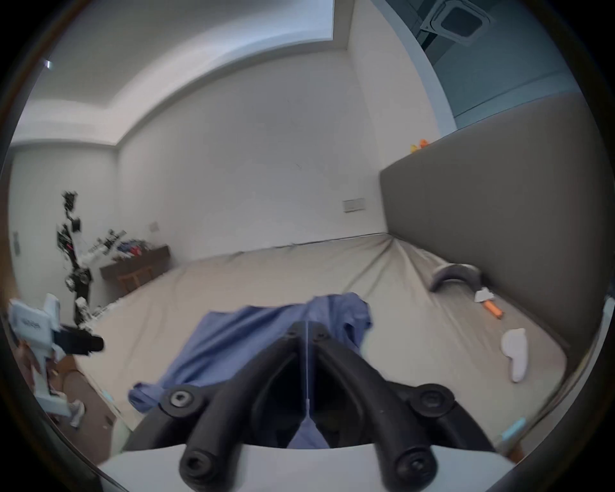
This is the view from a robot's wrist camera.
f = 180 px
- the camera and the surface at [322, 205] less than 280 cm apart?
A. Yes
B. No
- A. Yes
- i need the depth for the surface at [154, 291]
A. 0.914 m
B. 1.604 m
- A. 0.914 m
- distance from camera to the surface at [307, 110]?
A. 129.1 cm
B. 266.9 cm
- A. 129.1 cm
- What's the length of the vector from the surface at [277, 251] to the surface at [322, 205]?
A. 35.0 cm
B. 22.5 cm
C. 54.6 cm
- C. 54.6 cm
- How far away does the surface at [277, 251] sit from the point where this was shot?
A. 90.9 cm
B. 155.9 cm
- B. 155.9 cm
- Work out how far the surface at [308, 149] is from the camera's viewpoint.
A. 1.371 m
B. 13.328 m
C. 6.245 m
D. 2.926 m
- A. 1.371 m
